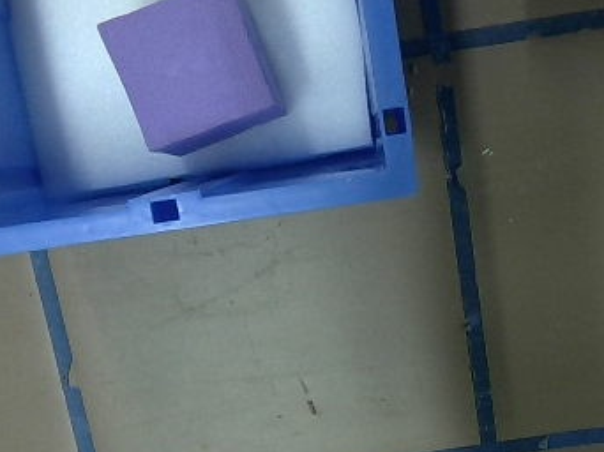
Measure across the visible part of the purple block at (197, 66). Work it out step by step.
Physical size ≈ 6.2 cm
Edges: (128, 94), (259, 42)
Size in the image = √((259 - 128)² + (94 - 42)²) = 141 px
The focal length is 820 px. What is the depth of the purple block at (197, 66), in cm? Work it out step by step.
Distance from the camera = focal length · physical size / size in the image = 820 · 6.2 / 141 = 36.1 cm
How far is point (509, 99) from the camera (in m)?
0.448
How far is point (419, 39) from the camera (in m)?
0.439
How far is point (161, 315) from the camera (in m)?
0.473
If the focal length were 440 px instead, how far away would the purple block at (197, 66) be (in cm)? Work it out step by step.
Distance from the camera = focal length · physical size / size in the image = 440 · 6.2 / 141 = 19.3 cm
